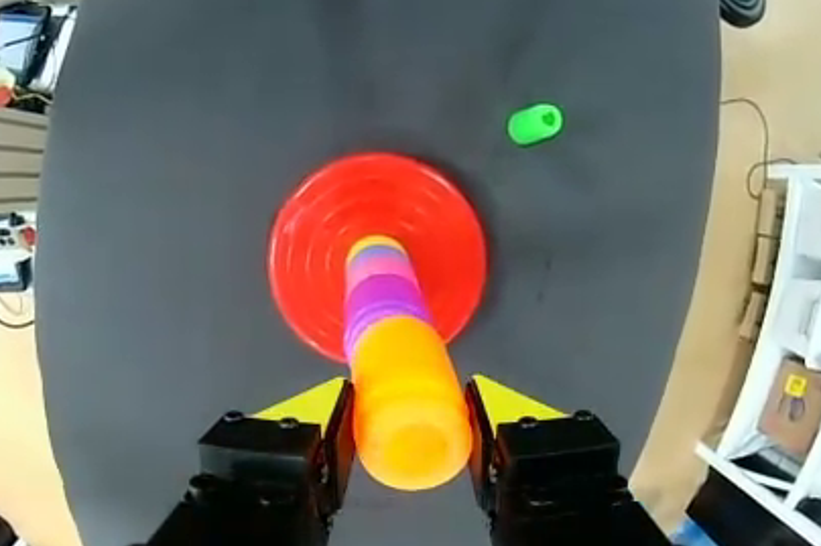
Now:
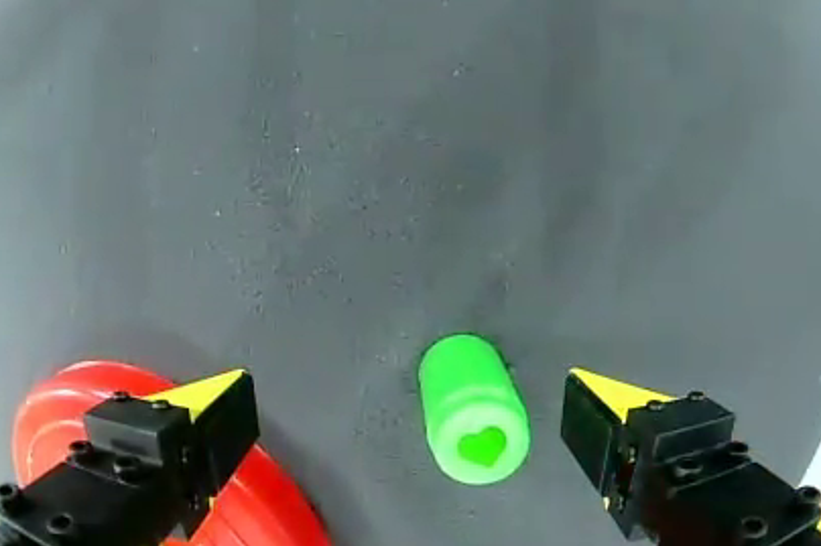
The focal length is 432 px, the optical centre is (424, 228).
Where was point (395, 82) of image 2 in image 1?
[488, 21]
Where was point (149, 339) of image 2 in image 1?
[387, 137]
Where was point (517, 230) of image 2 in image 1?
[541, 73]
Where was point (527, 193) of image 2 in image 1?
[542, 60]
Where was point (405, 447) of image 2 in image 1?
[514, 164]
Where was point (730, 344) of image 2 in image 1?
[637, 120]
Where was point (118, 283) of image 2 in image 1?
[365, 113]
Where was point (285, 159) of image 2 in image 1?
[449, 51]
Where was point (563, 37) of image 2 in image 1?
[547, 1]
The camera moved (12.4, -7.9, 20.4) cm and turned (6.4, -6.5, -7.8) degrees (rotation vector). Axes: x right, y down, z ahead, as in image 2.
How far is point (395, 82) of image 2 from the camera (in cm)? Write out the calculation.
Match in image 1: (488, 21)
Lens distortion: too large to triangulate
Depth ≈ 14.1 cm
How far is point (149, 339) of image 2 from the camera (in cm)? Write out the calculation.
Match in image 1: (387, 137)
Lens distortion: too large to triangulate
Depth ≈ 13.9 cm
